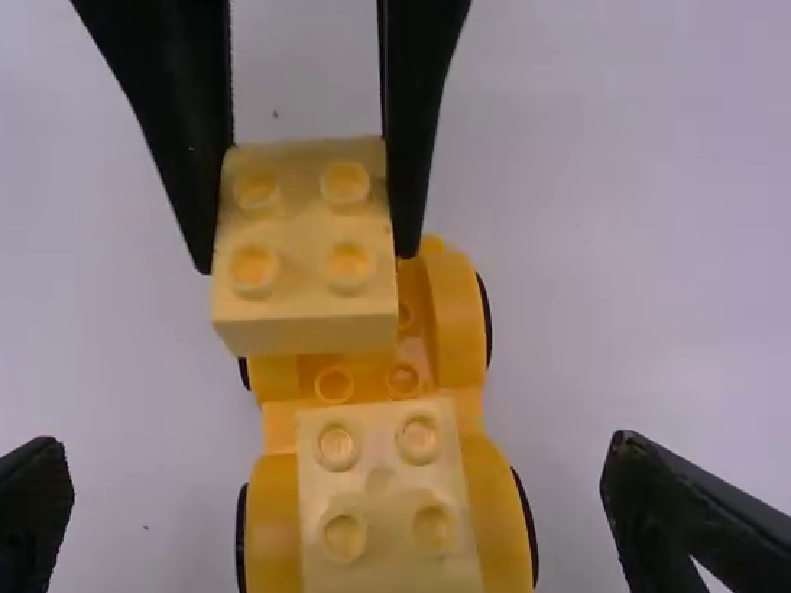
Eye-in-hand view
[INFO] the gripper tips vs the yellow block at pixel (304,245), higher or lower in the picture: lower
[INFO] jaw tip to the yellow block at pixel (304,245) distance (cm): 4
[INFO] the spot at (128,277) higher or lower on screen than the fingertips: higher
